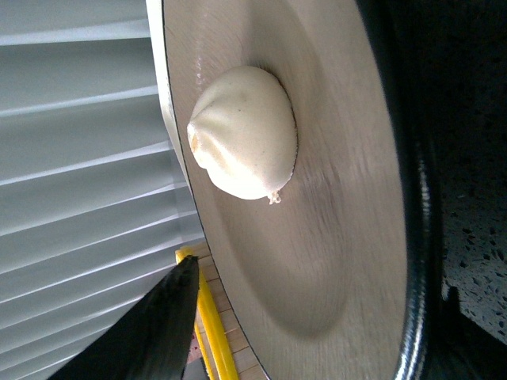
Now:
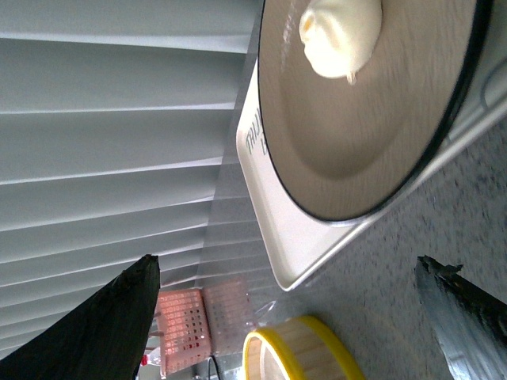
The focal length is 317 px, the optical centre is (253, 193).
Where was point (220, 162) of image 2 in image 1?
[168, 147]
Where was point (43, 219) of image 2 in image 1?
[15, 223]
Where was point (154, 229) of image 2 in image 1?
[127, 227]
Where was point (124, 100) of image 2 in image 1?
[58, 93]
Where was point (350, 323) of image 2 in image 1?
hidden
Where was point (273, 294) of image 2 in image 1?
hidden
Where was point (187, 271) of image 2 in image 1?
hidden
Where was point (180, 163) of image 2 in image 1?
[128, 151]
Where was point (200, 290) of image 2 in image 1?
hidden
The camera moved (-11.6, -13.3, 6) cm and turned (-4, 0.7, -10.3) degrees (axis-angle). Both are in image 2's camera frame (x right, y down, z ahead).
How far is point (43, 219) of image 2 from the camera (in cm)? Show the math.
In image 1: (15, 223)
Lens distortion: small
Corrected for the turn = (15, 223) rotated by (4, -0.7, 10.3) degrees = (9, 157)
Shift in y = 157 - 219 = -62 px
Pixels from centre = 157 - 193 = -36 px
Depth = (focal length * move down - pixels from centre * move ahead) / shift = (317 * (-13.3) - (-36) * 6) / (-62) = (-4216.1 - (-216)) / (-62) = -4000.1 / (-62) = 64.5 cm
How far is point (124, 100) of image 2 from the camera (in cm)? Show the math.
In image 1: (58, 93)
Lens distortion: small
Corrected for the turn = (58, 93) rotated by (4, -0.7, 10.3) degrees = (71, 32)
Shift in y = 32 - 100 = -68 px
Pixels from centre = 32 - 193 = -161 px
Depth = (focal length * move down - pixels from centre * move ahead) / shift = (317 * (-13.3) - (-161) * 6) / (-68) = (-4216.1 - (-966)) / (-68) = -3250.1 / (-68) = 47.8 cm
